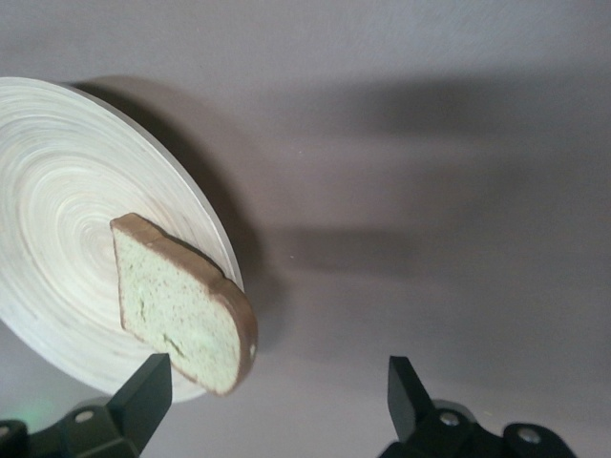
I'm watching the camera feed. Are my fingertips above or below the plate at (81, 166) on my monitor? In the picture, the fingertips are below the plate at (81, 166).
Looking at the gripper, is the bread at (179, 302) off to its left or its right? Left, judging by the image.
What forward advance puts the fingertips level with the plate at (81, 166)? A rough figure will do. It's 14 centimetres.
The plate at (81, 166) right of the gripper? No.
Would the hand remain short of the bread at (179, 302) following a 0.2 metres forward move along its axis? No.
